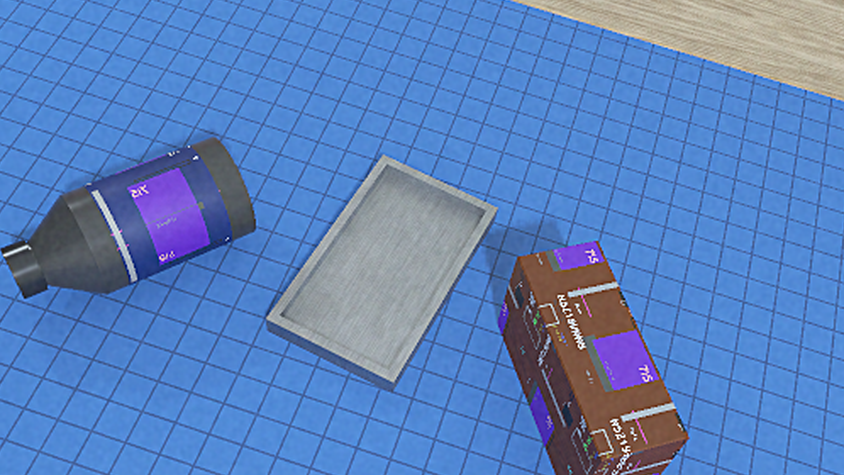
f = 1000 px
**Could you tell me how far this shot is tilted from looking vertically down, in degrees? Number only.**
36

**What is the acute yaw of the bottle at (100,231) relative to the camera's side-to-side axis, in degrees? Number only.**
32

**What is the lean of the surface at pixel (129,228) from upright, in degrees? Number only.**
52

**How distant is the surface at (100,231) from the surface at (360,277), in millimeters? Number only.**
147

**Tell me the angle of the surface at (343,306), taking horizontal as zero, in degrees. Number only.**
0

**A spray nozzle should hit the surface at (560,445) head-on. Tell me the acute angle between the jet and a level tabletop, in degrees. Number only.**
0

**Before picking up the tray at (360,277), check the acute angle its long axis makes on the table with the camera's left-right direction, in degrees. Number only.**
63

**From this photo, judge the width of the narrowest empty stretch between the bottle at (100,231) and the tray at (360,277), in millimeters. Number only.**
35

